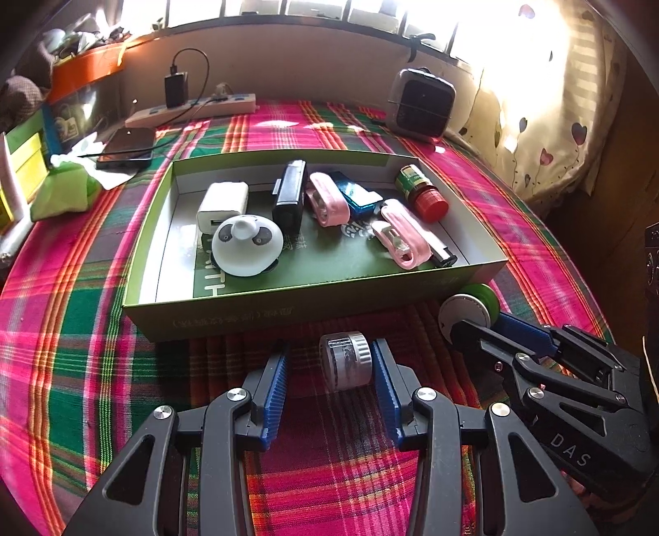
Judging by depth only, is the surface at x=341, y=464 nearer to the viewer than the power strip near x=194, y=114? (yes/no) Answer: Yes
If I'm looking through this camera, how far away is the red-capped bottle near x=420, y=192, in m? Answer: Around 0.207 metres
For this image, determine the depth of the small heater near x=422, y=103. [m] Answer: Around 0.343 metres
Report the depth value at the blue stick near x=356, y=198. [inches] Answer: Around 7.7 inches
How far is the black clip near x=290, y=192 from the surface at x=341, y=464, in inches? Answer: Around 6.6 inches
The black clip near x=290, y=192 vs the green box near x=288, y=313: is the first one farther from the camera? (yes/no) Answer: Yes
